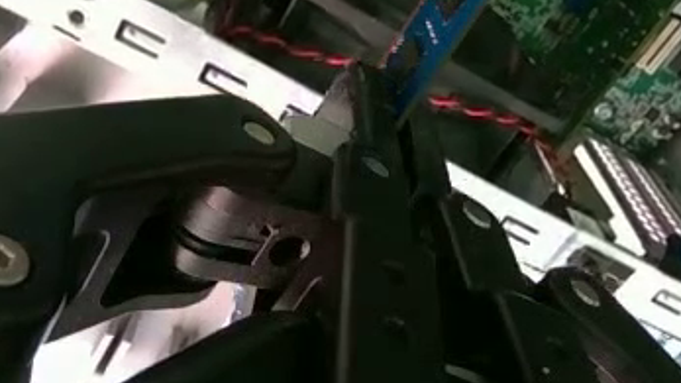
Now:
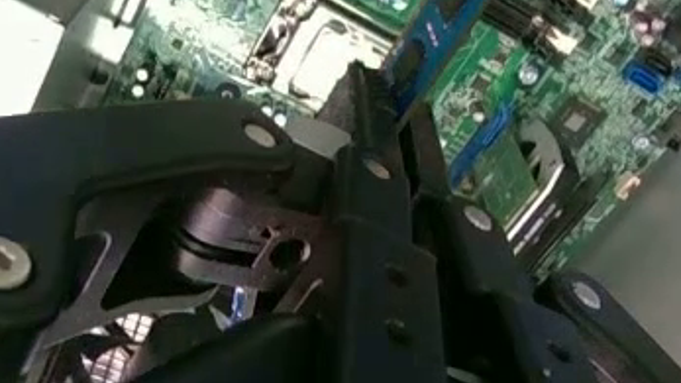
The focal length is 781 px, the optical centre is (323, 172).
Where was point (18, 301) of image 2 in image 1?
on the gripper
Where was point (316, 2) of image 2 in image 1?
out of view
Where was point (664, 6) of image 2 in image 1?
out of view
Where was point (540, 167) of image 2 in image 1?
out of view
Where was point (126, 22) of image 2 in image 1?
out of view
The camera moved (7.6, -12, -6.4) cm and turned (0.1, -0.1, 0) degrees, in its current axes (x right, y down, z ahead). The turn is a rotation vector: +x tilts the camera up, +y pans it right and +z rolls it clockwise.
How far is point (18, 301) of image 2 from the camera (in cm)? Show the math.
Match in image 1: it moves with the camera, so can't triangulate
Depth ≈ 7.1 cm
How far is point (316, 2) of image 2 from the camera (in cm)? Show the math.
Match in image 1: out of view, so can't triangulate
Depth ≈ 33.1 cm
